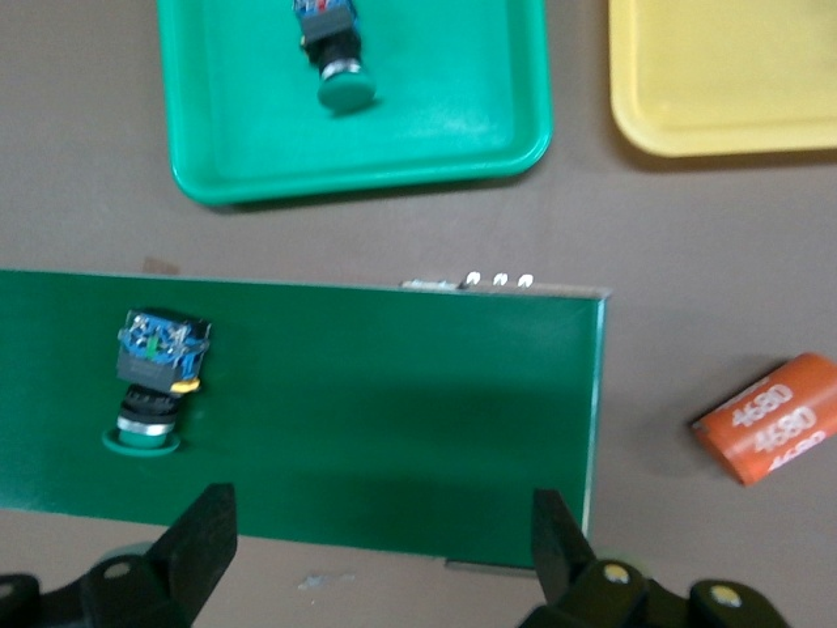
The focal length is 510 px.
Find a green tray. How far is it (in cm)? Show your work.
Position in the image: (432, 143)
Opposite edges: (165, 102), (551, 102)
Size in the image = 551 - 165 = 386 px
Actual size ~ 25.4 cm
Depth = focal length * actual size / size in the image = 510 * 25.4 / 386 = 33.6 cm
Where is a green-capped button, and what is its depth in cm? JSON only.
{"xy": [156, 380], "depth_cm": 27.7}
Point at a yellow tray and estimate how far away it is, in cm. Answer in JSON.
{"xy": [731, 119], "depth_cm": 31.7}
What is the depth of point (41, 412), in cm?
30.7
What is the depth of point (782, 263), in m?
0.317
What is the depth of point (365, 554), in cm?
35.9
